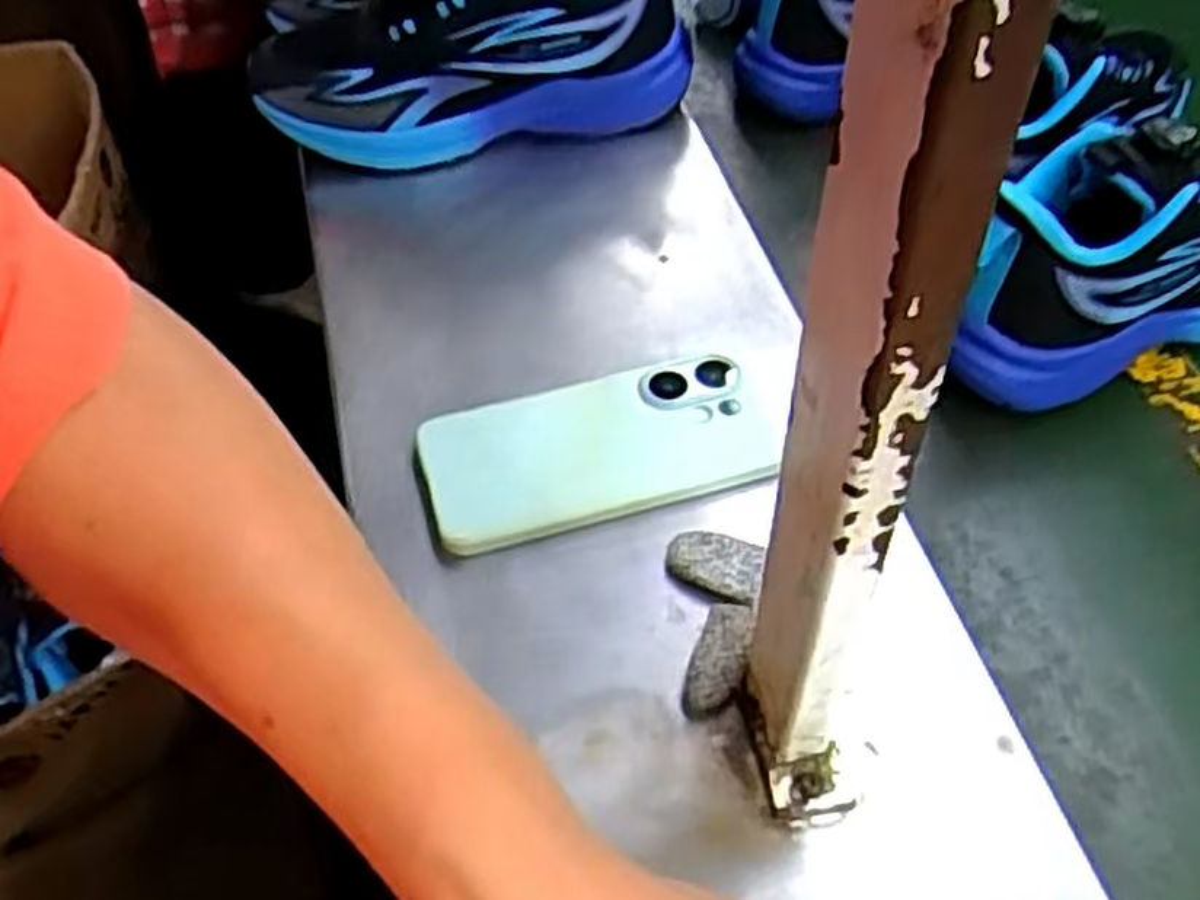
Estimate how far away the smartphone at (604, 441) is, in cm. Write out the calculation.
Opposite edges: (426, 492), (788, 405)
Real span across the line of sight ≈ 17.4 cm
Apparent span = √((788 − 426)² + (492 − 405)²) = 372 px
Focal length ≈ 1130 px
Distance from the camera = focal length × real span / apparent span = 1130 × 17.4 / 372 = 52.9 cm
